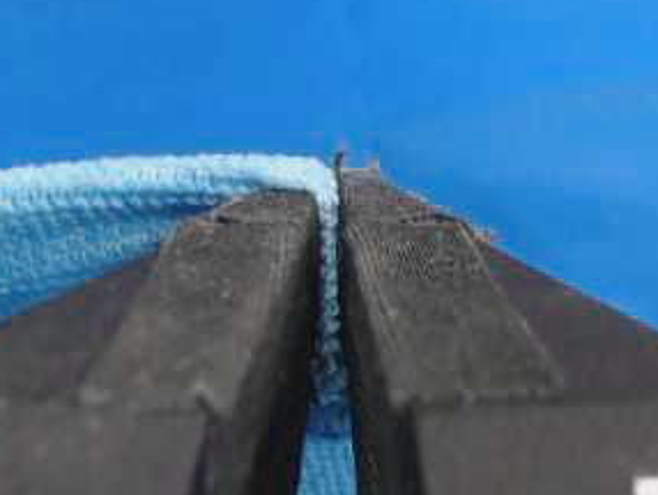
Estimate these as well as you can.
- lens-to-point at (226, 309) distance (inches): 4.5
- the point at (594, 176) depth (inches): 14.7
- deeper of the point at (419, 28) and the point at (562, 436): point at (419, 28)
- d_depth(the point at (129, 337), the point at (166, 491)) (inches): 0.9
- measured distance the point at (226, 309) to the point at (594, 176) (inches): 10.6
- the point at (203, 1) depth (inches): 15.9
